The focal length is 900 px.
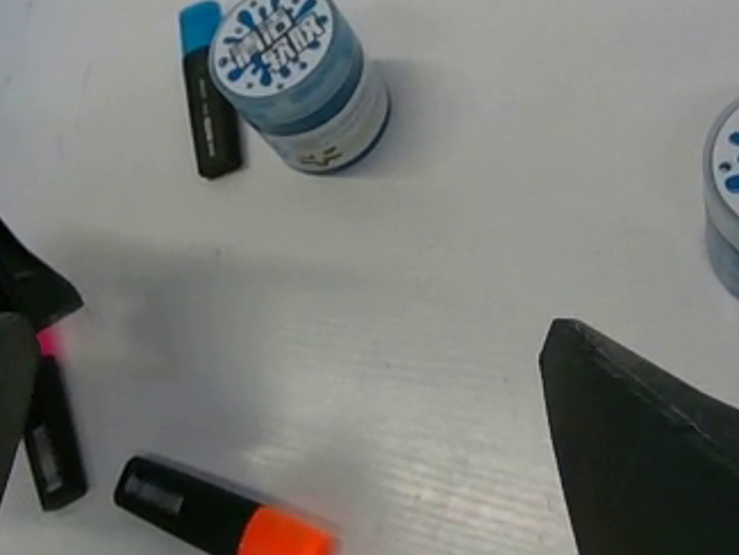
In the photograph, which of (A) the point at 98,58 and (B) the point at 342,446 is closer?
(B) the point at 342,446

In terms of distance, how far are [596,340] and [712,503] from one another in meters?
0.045

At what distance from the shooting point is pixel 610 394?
0.388ft

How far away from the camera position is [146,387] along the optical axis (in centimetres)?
42.9

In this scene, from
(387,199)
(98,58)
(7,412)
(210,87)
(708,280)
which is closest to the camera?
(7,412)

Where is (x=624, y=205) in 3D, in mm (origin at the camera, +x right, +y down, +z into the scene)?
(106, -30, 380)

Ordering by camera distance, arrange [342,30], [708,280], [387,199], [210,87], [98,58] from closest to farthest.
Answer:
[708,280] → [342,30] → [387,199] → [210,87] → [98,58]

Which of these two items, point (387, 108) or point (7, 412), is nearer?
point (7, 412)

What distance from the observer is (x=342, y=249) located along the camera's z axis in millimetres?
418

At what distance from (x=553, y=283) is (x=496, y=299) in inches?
0.97

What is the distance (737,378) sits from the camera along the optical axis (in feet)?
1.120

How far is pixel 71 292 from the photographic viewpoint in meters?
0.395

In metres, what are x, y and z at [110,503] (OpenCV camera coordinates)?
(-0.121, 0.105, 0.414)

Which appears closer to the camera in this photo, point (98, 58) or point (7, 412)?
point (7, 412)

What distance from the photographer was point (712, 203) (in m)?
0.304

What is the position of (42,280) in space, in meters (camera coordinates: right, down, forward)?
(-0.141, 0.001, 0.377)

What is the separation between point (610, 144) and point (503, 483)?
0.152m

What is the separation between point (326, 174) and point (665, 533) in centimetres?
34.8

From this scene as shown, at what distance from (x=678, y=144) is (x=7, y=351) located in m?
0.314

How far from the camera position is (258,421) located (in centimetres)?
40.3

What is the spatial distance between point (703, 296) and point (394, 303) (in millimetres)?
127

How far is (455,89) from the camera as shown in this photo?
16.83 inches

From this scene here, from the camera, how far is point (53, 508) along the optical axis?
0.416 m
